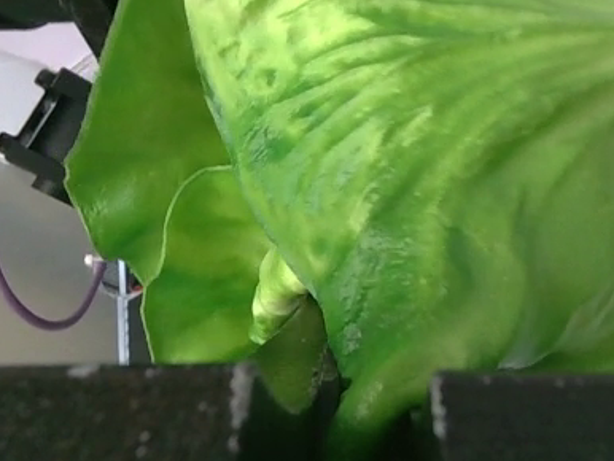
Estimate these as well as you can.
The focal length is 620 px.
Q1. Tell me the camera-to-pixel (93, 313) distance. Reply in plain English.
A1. 534 mm.

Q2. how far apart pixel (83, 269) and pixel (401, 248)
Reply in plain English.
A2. Somewhere around 524 mm.

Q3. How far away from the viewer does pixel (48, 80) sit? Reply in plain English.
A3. About 405 mm.

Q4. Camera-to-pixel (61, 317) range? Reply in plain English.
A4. Estimated at 564 mm.

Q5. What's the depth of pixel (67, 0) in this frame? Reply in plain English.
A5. Around 136 mm.

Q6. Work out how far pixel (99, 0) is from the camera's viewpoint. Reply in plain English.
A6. 134 mm.

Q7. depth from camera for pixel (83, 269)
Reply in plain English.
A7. Roughly 576 mm.

